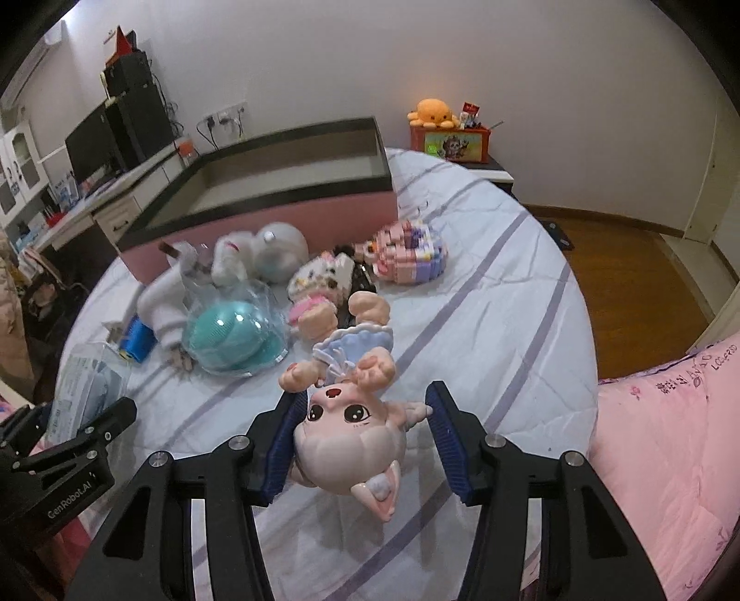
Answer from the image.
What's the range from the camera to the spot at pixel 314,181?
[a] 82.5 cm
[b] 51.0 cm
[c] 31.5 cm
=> [c]
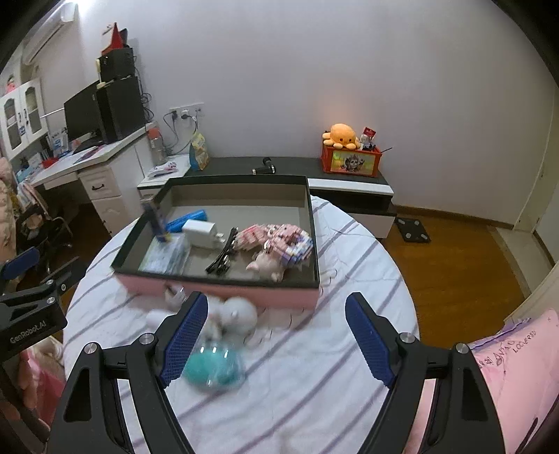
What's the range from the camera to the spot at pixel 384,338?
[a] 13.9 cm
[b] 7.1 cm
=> [b]
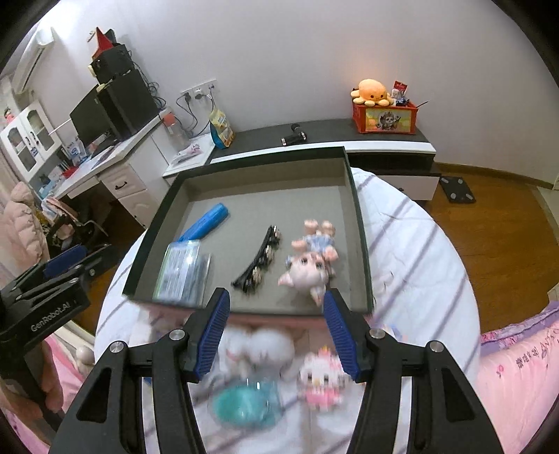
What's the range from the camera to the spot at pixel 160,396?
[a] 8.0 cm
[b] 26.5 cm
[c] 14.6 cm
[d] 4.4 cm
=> [d]
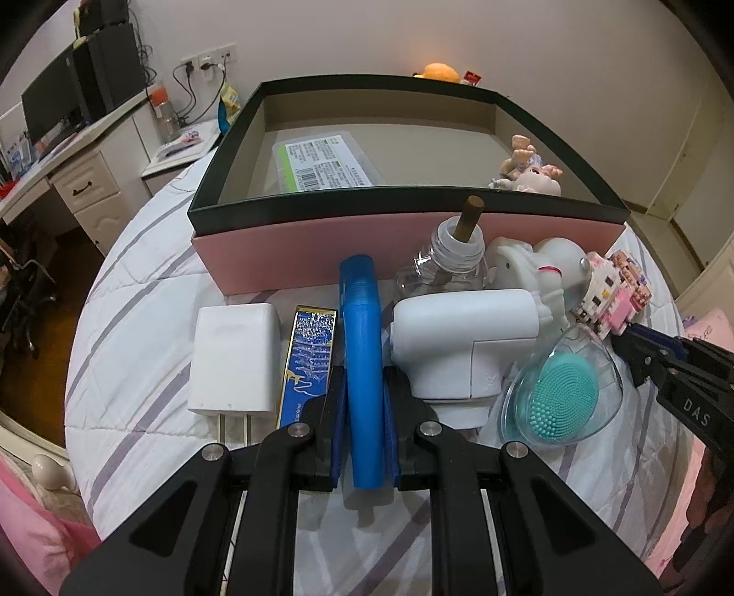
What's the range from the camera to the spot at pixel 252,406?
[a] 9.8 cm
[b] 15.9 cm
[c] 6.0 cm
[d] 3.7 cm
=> [a]
